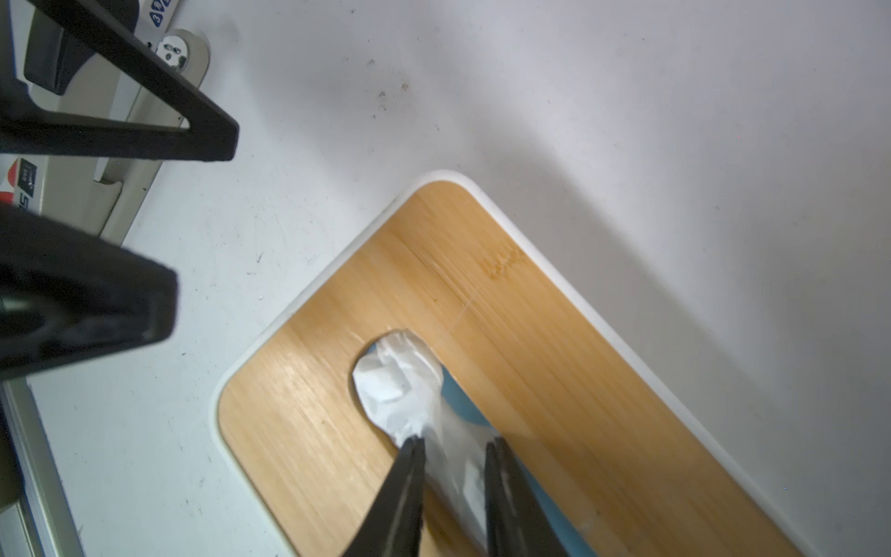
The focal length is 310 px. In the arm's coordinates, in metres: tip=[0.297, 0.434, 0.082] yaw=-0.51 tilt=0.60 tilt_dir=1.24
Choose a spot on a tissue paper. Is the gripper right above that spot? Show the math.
Tissue paper: pixel (400, 381)
Spot straight below the gripper: (449, 455)
Offset right in the picture ≈ -0.014 m
Offset up in the picture ≈ 0.021 m
Picture right, in the arm's axes = (cos(yaw), sin(yaw)) = (cos(-0.51), sin(-0.51)) = (0.873, -0.488)
Picture up, in the arm's axes = (-sin(yaw), cos(yaw)) = (0.488, 0.873)
Move = offset right × picture right + offset up × picture up = -0.014 × (0.873, -0.488) + 0.021 × (0.488, 0.873) = (-0.002, 0.025) m
Goal = tip + move = (0.297, 0.434) + (-0.002, 0.025) = (0.295, 0.459) m
Distance to move = √((-0.002)² + 0.025²) = 0.025 m
Lined up (within 0.02 m)? 0.025 ≥ 0.02, so no
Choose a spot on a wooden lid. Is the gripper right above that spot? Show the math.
Wooden lid: pixel (506, 309)
Spot straight below the gripper: (449, 455)
Offset right in the picture ≈ 0.018 m
Offset up in the picture ≈ 0.041 m
Picture right, in the arm's axes = (cos(yaw), sin(yaw)) = (cos(-0.51), sin(-0.51)) = (0.873, -0.488)
Picture up, in the arm's axes = (-sin(yaw), cos(yaw)) = (0.488, 0.873)
Move = offset right × picture right + offset up × picture up = 0.018 × (0.873, -0.488) + 0.041 × (0.488, 0.873) = (0.036, 0.027) m
Goal = tip + move = (0.297, 0.434) + (0.036, 0.027) = (0.333, 0.461) m
Distance to move = √(0.036² + 0.027²) = 0.045 m
Lined up (within 0.02 m)? 0.045 ≥ 0.02, so no
